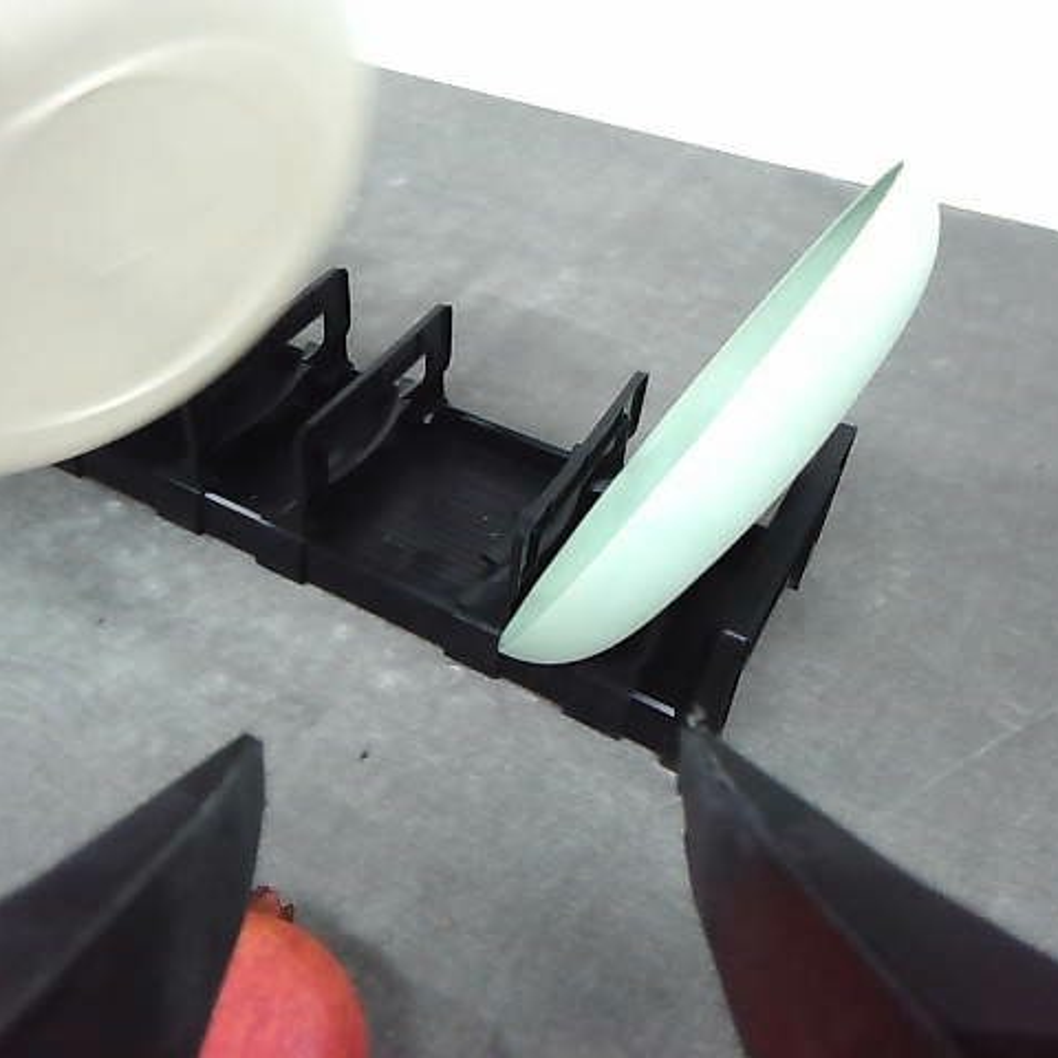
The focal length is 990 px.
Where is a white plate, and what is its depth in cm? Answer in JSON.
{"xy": [763, 406], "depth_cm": 23.7}
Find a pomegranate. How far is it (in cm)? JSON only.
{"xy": [287, 1001], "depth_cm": 23.4}
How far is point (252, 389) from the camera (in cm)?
45.1
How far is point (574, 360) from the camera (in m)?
0.523
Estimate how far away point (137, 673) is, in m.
0.376
